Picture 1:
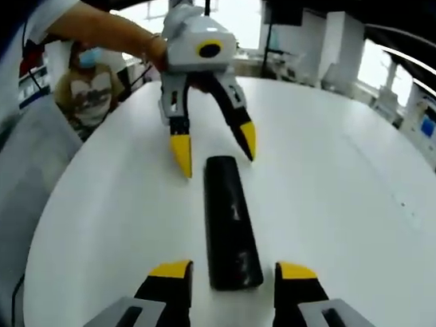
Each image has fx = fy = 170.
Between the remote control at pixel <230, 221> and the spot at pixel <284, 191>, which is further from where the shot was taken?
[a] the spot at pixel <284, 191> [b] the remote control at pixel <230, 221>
a
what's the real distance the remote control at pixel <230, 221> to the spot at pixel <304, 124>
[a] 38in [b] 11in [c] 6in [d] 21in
b
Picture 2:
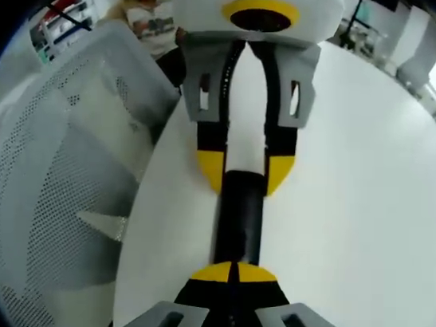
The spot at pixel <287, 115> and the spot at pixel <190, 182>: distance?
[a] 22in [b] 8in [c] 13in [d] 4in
d
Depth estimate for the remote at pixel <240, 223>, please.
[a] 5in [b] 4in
a
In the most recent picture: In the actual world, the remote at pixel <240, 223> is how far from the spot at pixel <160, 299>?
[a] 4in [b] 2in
a
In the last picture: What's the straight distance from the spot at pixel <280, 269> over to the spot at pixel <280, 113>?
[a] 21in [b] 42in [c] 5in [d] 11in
c
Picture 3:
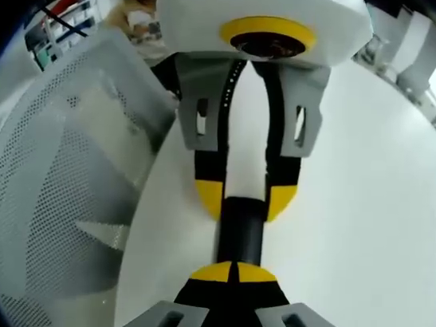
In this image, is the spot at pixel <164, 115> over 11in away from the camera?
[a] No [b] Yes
a
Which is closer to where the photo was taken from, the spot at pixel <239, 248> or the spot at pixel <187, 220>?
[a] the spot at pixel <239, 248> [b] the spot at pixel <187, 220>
a
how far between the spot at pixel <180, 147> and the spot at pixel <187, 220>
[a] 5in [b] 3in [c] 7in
b
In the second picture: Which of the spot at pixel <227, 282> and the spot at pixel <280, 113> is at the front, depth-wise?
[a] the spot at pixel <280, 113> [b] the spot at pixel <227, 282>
b
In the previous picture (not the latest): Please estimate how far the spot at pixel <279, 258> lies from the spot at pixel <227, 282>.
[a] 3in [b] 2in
a
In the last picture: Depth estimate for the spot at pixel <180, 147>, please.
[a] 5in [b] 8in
b
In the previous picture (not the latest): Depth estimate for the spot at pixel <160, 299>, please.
5in.
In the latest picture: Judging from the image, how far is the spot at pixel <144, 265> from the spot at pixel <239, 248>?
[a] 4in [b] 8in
a
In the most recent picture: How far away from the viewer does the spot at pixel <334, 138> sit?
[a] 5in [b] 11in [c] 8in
c
